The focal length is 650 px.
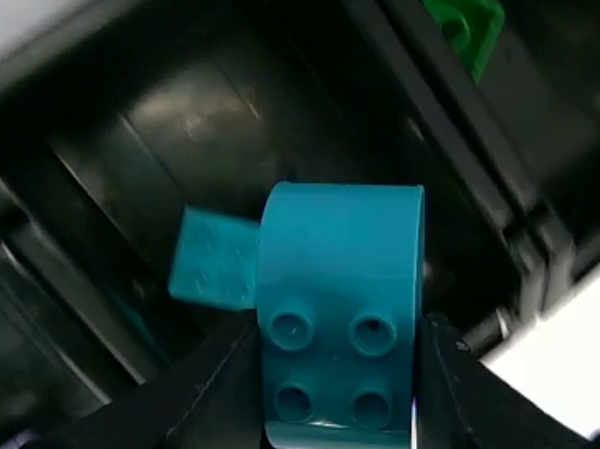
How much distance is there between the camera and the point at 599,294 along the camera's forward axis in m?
0.28

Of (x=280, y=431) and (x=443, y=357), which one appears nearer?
(x=443, y=357)

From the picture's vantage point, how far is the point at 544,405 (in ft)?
0.94

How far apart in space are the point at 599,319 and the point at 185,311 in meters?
0.19

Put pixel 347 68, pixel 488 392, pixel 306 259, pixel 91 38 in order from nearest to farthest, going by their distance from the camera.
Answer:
pixel 488 392 → pixel 306 259 → pixel 91 38 → pixel 347 68

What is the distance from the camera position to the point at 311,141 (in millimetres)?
257

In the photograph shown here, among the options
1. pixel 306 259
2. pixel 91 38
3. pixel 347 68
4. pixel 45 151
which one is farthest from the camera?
pixel 45 151

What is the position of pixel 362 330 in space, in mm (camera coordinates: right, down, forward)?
(12, 21, 124)

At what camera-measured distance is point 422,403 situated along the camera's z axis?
11.1cm

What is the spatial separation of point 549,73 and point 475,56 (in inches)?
1.79

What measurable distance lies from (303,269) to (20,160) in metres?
0.12

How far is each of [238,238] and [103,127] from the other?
0.215 ft

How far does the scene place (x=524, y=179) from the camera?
0.19 metres

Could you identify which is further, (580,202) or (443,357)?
(580,202)

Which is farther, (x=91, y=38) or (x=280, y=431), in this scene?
(x=91, y=38)

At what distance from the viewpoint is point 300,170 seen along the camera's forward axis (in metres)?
0.26

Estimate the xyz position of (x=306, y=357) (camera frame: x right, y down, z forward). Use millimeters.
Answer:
(1, 26, 127)

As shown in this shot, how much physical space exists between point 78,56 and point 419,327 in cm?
11.5

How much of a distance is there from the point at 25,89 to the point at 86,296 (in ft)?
0.18

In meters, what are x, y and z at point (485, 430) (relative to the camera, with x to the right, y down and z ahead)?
(0.023, 0.026, 0.079)

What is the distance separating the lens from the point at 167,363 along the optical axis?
0.19m

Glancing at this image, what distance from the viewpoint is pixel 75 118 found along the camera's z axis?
0.793ft

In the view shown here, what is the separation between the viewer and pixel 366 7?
18.2cm
